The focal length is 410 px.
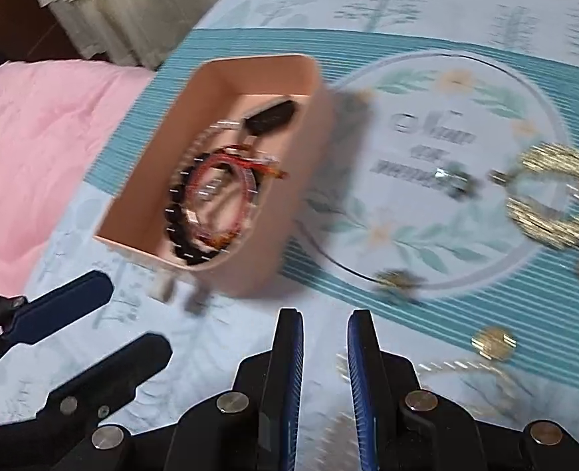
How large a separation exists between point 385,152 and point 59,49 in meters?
3.175

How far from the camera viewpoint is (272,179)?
0.241 m

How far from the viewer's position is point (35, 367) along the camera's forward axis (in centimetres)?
32.2

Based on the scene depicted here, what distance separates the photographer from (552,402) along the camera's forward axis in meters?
0.165

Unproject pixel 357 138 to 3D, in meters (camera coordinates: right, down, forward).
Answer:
(0.049, -0.070, 0.286)

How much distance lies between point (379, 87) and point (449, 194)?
114 mm

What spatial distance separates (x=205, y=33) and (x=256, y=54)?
114mm

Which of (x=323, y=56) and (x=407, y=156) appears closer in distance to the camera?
(x=407, y=156)

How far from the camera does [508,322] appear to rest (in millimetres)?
194

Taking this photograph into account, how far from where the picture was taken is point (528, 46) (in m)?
0.264

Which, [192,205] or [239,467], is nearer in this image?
[239,467]

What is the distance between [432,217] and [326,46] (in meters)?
0.205

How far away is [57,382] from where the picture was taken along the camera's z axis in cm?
30.2

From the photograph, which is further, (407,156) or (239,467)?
(407,156)

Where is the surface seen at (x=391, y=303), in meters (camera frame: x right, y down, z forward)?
(0.058, 0.039, 0.226)

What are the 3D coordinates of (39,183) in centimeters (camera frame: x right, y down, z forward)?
(-50.9, -10.0, 71.0)

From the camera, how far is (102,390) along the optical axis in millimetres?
131

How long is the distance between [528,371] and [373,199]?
0.143 metres

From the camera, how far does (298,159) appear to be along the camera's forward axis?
0.858 feet

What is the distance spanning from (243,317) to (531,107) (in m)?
0.247

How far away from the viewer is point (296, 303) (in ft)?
0.817

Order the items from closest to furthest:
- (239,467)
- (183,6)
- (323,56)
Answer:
(239,467), (323,56), (183,6)

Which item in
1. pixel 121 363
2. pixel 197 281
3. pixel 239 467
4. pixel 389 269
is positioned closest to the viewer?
pixel 239 467
